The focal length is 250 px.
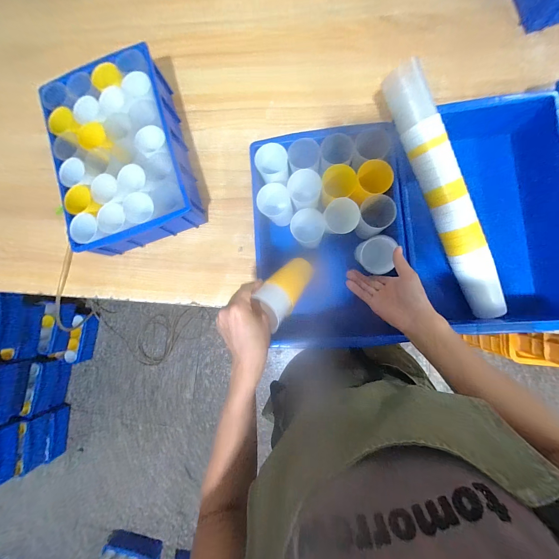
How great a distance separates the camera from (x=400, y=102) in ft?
1.376

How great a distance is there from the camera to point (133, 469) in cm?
126.7

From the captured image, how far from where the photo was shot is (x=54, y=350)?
1248 millimetres

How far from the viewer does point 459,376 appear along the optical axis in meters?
0.317

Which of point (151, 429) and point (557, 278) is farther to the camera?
point (151, 429)

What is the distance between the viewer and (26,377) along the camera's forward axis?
1148mm

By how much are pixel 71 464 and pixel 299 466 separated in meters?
1.740

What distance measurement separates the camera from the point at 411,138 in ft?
1.391

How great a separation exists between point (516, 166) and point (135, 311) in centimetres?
160.0

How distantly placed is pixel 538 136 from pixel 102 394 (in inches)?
75.35

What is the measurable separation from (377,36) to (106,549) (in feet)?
7.009

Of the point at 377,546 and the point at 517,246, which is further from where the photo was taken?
the point at 517,246

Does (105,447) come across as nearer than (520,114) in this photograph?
No

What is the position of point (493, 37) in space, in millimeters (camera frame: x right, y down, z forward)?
(451, -510, 522)

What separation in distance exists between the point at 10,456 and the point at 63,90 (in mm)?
1499

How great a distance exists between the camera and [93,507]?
127.7cm

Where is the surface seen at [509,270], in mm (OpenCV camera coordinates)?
(487, -19, 526)

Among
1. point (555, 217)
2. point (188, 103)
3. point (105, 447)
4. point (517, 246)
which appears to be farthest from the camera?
point (105, 447)

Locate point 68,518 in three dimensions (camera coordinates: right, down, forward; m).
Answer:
(-1.115, 1.264, 1.312)

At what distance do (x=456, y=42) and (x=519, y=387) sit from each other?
2.250 feet

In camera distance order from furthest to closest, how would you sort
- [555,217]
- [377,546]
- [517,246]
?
[517,246] → [555,217] → [377,546]

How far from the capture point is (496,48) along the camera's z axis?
52.4 cm

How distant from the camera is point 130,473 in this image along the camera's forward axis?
1.264 meters
